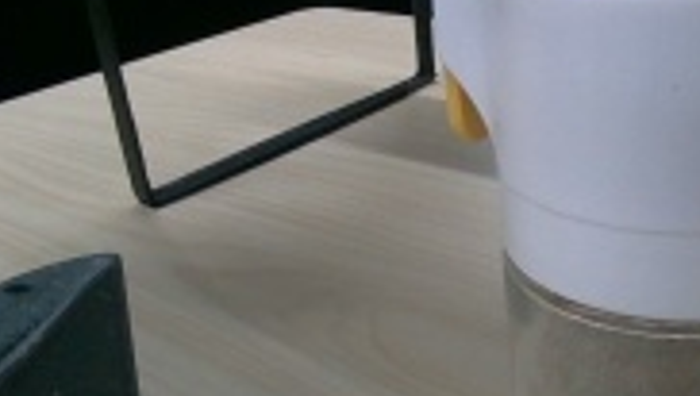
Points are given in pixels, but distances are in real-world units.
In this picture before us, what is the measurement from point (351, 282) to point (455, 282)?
0.123ft

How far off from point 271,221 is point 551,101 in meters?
0.251

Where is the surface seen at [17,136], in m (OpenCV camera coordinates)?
(-0.181, -0.034, 0.489)

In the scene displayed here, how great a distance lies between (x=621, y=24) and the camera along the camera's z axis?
0.104 metres

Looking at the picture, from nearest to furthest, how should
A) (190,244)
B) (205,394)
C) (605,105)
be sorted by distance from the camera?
(605,105), (205,394), (190,244)

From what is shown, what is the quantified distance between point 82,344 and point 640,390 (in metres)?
0.087

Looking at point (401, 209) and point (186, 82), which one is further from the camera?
point (186, 82)

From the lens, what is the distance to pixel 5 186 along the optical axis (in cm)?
42.5

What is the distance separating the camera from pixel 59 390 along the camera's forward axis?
0.079 metres

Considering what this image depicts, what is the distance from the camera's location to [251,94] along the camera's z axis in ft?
1.704

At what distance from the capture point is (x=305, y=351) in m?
0.268

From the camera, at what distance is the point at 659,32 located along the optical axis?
0.102 metres

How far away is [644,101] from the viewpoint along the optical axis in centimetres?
10.7

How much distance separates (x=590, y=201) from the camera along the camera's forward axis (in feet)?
0.385

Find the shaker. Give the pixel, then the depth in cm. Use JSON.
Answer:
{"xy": [675, 282], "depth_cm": 11.8}

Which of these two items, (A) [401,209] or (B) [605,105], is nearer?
(B) [605,105]

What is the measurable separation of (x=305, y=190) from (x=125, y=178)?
0.094 metres

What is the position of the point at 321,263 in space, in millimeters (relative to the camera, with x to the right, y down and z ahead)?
(-10, 25, 320)
